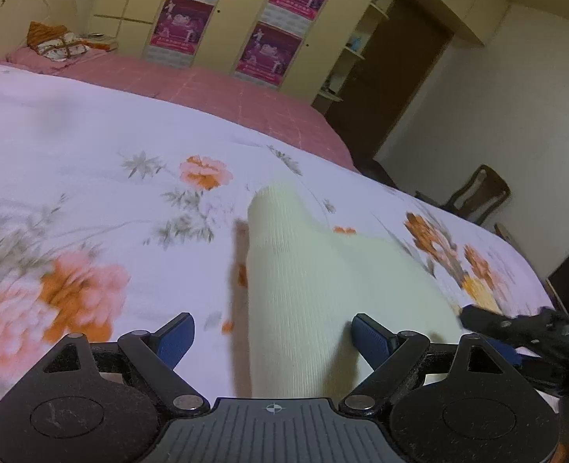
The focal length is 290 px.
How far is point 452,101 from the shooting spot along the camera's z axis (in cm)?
248.6

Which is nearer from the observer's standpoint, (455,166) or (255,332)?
(255,332)

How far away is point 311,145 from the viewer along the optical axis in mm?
1293

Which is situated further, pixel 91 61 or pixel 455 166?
pixel 455 166

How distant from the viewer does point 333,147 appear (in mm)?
1419

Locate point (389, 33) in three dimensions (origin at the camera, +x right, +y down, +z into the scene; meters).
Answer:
(1.085, -2.036, 2.358)

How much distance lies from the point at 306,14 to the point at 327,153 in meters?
1.460

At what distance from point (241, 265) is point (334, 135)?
154.1 centimetres

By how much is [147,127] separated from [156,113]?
4.3 centimetres

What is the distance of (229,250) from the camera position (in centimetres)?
22.4

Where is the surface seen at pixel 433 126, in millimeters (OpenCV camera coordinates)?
(1598, -1143, 2720)

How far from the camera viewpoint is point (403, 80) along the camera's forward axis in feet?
9.020

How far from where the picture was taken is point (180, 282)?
18.3cm

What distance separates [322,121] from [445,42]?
88.98 inches

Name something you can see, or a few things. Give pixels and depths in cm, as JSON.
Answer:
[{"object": "pink bedspread", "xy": [204, 90], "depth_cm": 126.4}, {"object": "pale cream knitted garment", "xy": [313, 273], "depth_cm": 15.7}, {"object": "wooden chair", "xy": [474, 195], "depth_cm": 207.5}, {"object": "floral bed sheet", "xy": [78, 180], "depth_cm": 19.6}]

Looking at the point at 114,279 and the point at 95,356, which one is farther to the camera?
the point at 114,279

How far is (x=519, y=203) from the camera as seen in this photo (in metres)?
1.693

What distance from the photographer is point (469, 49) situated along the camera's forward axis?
222.3cm
